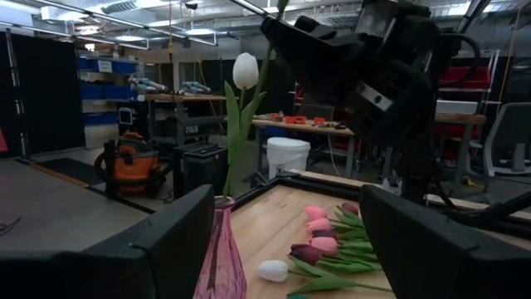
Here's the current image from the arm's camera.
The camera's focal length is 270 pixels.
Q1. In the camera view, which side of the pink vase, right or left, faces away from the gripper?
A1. Left.

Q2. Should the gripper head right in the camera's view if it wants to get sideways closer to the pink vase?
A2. No.

